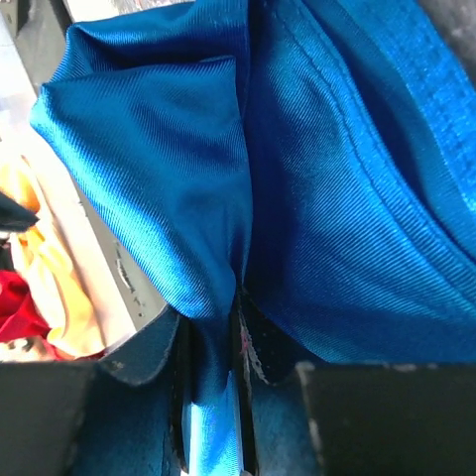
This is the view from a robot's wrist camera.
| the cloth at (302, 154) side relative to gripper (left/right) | right |
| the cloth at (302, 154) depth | 96mm |
